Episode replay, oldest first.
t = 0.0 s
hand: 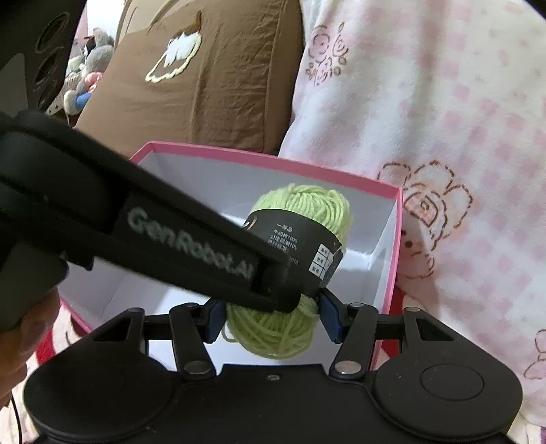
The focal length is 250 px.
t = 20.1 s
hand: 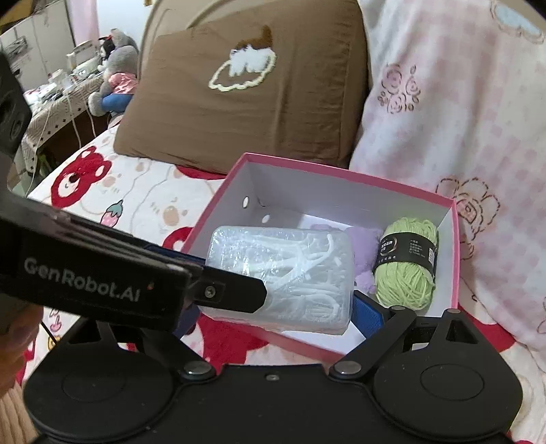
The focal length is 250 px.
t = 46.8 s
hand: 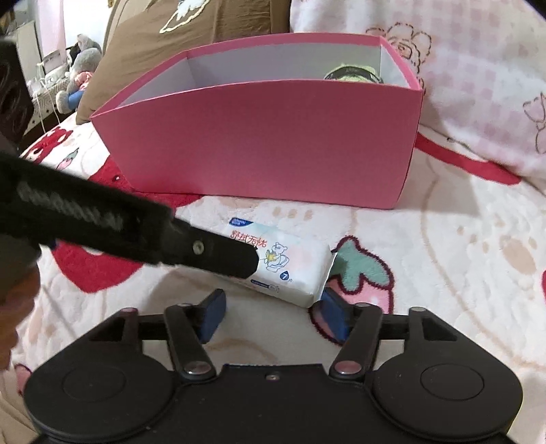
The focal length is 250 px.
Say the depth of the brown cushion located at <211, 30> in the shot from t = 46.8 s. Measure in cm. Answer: 31.3
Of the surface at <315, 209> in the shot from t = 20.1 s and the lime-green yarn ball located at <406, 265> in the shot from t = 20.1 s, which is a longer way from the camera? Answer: surface at <315, 209> in the shot from t = 20.1 s
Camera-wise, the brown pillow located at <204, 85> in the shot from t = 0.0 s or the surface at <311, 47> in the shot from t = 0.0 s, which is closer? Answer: surface at <311, 47> in the shot from t = 0.0 s
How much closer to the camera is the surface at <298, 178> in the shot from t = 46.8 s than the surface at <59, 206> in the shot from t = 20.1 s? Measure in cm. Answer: 29.8
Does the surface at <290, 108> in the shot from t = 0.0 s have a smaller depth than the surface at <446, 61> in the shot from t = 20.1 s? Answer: nope
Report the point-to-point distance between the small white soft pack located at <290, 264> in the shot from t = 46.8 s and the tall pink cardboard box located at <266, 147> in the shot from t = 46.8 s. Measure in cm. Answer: 9.1
